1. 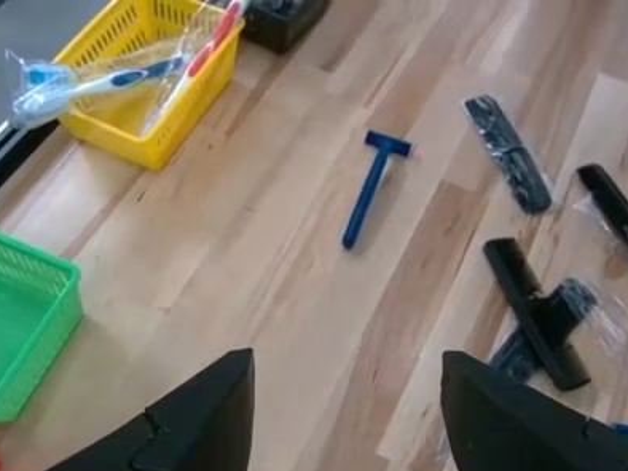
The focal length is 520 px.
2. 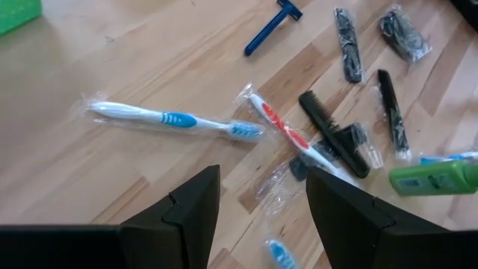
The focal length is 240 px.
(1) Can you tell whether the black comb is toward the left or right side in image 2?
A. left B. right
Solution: B.
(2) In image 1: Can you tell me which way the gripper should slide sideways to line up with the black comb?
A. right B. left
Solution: A.
